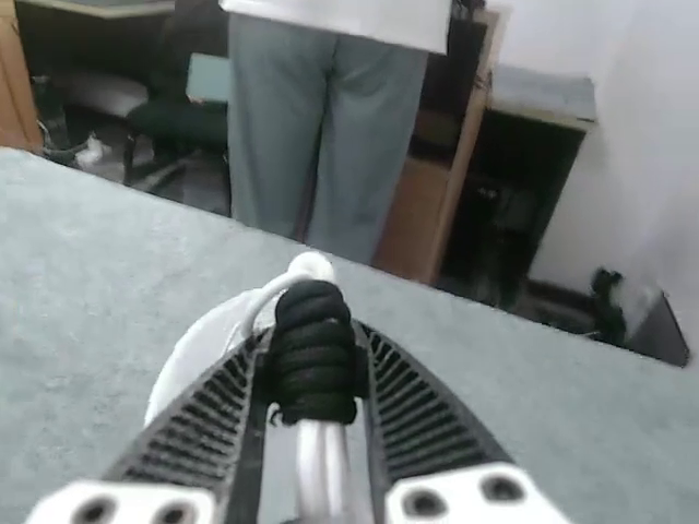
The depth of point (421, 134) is 3.9 ft.
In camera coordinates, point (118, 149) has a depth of 6.7 ft.
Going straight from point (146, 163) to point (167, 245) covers 5.2 ft.
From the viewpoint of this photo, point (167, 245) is 1.8 ft away.
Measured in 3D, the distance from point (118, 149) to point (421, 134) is 4.7 ft.
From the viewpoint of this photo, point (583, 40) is 4.8 ft away.
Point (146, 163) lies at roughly 6.4 ft from the camera.
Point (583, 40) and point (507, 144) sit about 1.2 ft from each other.
